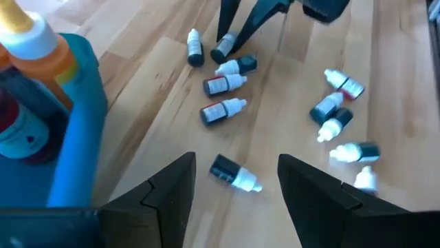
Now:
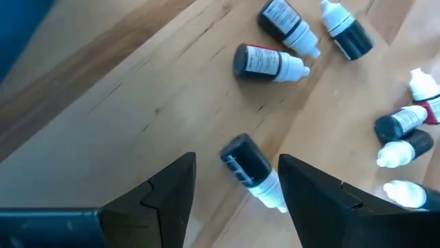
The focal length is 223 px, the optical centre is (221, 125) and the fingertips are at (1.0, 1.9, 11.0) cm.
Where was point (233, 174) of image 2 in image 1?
[220, 178]
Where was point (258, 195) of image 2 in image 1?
[239, 185]
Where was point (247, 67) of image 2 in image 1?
[208, 120]
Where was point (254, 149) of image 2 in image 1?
[226, 159]
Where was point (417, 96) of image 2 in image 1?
[335, 85]
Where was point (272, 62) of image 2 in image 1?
[220, 110]
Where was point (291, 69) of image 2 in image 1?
[232, 107]
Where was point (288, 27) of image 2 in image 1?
[225, 87]
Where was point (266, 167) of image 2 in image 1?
[238, 164]
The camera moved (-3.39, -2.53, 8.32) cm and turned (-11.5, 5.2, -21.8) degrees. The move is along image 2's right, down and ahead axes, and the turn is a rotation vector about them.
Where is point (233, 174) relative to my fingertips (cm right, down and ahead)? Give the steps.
In image 1: (220, 178)
Lens distortion: small
Without the rotation = (220, 178) rotated by (11.5, -5.2, 21.8) degrees = (189, 126)
Disparity in y = 126 - 174 = -48 px
Pixels from centre = 126 - 125 = 1 px
Depth = (focal length * move down - pixels from centre * move ahead) / disparity = (223 * (-2.53) - 1 * 8.32) / (-48) = (-564.19 - 8.32) / (-48) = -572.51 / (-48) = 11.9 cm
Right of the camera = (x - centre x) * depth / focal length = (233 - 221) * 11.9 / 223 = 0.6 cm
Down from the camera = (y - centre y) * depth / focal length = (174 - 125) * 11.9 / 223 = 2.6 cm
From the fingertips = (right, down, depth) - fingertips = (0.6, 2.6, 11.9) - (1.0, 1.9, 11.0) = (-0.4, 0.7, 0.9) cm
Is that point where the fingertips would close? maybe
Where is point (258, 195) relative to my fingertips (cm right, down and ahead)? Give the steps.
In image 1: (239, 185)
Lens distortion: small
Without the rotation = (239, 185) rotated by (11.5, -5.2, 21.8) degrees = (204, 138)
Disparity in y = 138 - 195 = -57 px
Pixels from centre = 138 - 125 = 13 px
Depth = (focal length * move down - pixels from centre * move ahead) / disparity = (223 * (-2.53) - 13 * 8.32) / (-57) = (-564.19 - 108.16) / (-57) = -672.35 / (-57) = 11.8 cm
Right of the camera = (x - centre x) * depth / focal length = (258 - 221) * 11.8 / 223 = 2.0 cm
Down from the camera = (y - centre y) * depth / focal length = (195 - 125) * 11.8 / 223 = 3.7 cm
From the fingertips = (right, down, depth) - fingertips = (2.0, 3.7, 11.8) - (1.0, 1.9, 11.0) = (1.0, 1.8, 0.8) cm
Is that point where the fingertips would close? no
